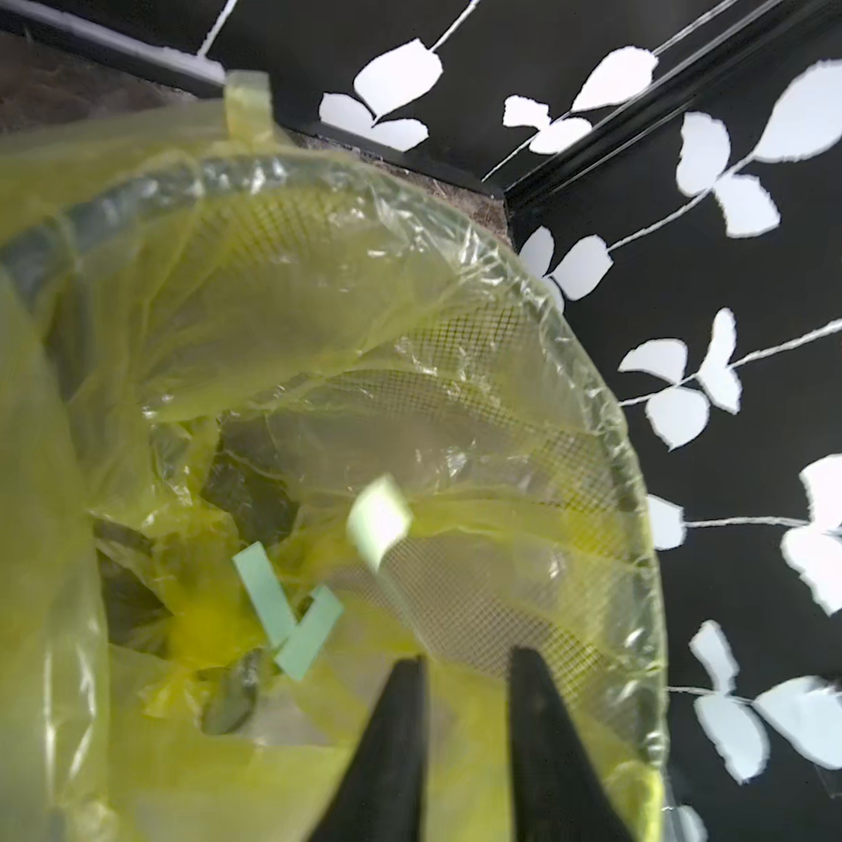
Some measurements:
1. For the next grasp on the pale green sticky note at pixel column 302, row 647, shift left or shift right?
left
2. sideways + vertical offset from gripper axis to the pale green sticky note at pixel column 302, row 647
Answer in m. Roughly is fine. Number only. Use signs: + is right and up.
(-0.09, -0.16)
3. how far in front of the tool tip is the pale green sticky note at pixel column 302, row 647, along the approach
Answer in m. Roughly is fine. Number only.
0.13
